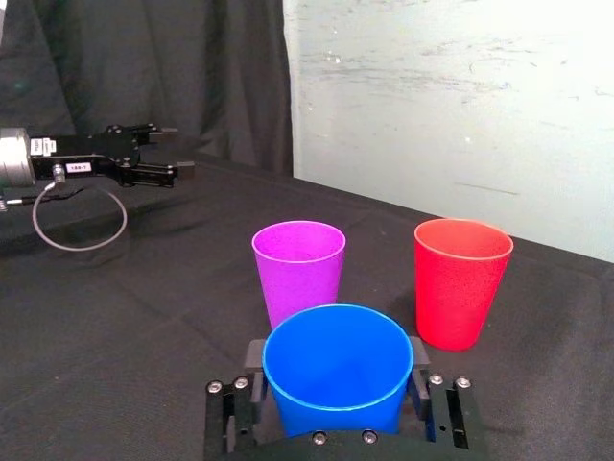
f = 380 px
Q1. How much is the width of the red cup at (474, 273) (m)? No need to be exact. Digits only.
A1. 0.05

